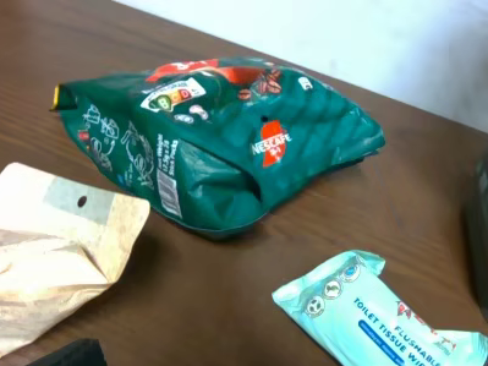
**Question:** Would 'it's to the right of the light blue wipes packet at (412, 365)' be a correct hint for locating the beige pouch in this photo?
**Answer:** no

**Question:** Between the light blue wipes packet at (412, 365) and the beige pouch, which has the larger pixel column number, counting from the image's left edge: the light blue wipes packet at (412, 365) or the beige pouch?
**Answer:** the light blue wipes packet

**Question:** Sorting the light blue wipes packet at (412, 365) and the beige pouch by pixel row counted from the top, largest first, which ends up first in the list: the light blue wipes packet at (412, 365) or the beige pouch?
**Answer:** the light blue wipes packet

